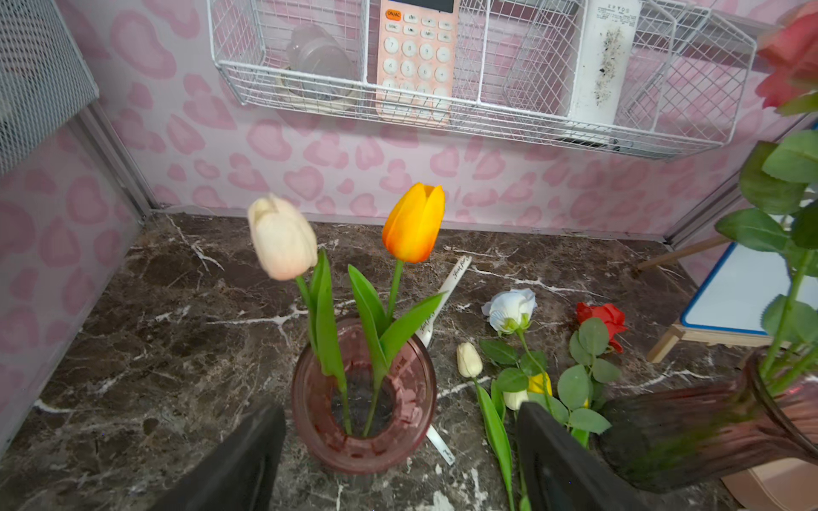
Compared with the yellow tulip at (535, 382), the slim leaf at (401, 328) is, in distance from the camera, closer.
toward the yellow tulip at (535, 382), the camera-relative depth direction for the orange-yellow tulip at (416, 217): farther
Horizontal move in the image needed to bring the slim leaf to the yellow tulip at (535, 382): right.
